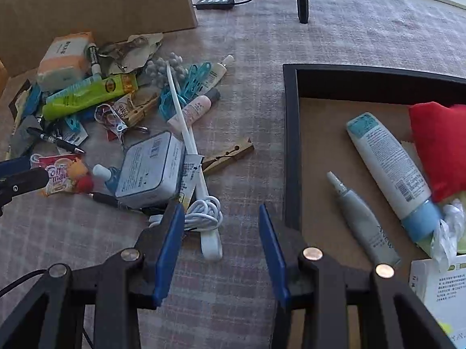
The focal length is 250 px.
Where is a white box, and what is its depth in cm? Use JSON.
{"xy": [151, 171], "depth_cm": 21.7}
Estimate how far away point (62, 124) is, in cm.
31.2
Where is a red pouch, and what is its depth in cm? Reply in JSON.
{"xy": [434, 127], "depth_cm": 17.7}
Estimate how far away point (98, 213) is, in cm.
25.9
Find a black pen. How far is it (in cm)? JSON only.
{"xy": [33, 131], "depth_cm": 31.1}
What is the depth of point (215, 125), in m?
0.279
